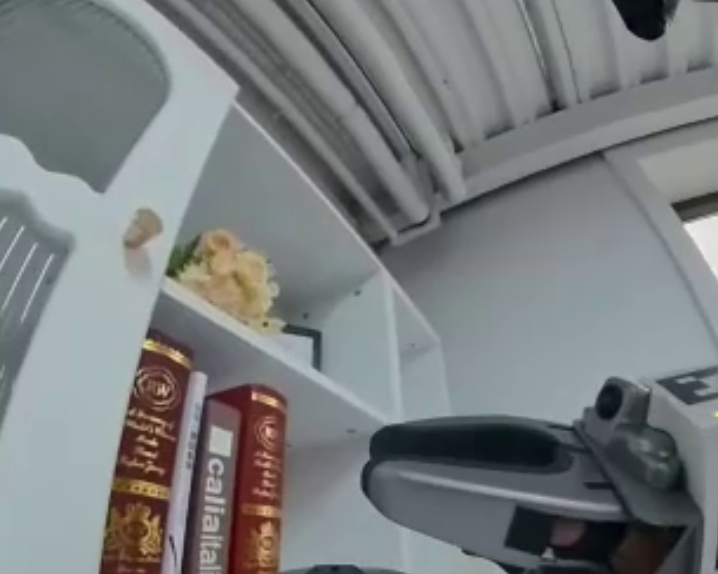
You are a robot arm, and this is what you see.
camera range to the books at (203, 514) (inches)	7
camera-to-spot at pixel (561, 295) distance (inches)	43
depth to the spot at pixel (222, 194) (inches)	21
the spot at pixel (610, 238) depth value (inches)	44
